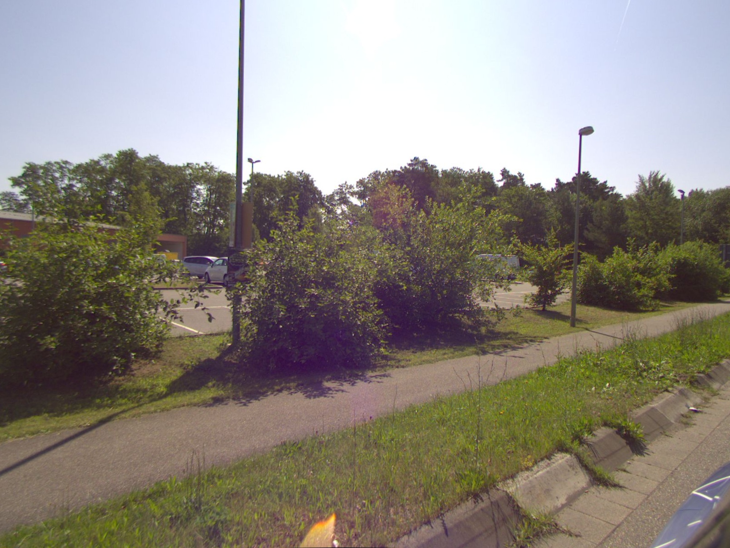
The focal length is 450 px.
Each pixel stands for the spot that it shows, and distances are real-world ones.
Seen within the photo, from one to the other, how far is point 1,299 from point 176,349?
2832 millimetres

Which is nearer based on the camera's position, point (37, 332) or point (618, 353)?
point (37, 332)

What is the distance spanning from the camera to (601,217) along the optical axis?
67164mm

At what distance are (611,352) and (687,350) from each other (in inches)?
50.2

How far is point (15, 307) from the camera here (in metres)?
6.07

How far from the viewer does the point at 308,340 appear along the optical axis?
786 cm

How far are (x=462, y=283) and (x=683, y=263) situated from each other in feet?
86.7

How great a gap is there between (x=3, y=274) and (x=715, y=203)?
8373cm

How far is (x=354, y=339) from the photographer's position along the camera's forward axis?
318 inches

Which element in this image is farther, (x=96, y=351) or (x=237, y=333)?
(x=237, y=333)

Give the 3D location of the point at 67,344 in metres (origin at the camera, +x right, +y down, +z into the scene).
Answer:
(-4.02, 0.91, 5.93)

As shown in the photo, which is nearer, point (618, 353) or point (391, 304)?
point (618, 353)

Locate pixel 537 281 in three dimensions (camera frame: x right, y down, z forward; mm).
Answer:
(6989, 263, 18794)

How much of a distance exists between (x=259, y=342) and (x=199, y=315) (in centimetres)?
546

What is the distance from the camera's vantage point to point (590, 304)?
74.4ft

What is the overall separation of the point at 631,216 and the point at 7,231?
72.4 m

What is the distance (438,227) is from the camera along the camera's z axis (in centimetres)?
1431

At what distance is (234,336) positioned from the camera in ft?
29.1

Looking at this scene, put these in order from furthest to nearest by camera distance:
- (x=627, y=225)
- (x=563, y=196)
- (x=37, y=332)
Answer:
1. (x=563, y=196)
2. (x=627, y=225)
3. (x=37, y=332)

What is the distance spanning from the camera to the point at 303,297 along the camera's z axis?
822cm

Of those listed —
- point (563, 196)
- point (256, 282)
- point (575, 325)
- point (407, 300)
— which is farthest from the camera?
point (563, 196)

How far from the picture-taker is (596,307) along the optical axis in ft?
70.6

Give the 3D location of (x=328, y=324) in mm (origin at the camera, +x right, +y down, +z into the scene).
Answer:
(-658, 869, 8053)
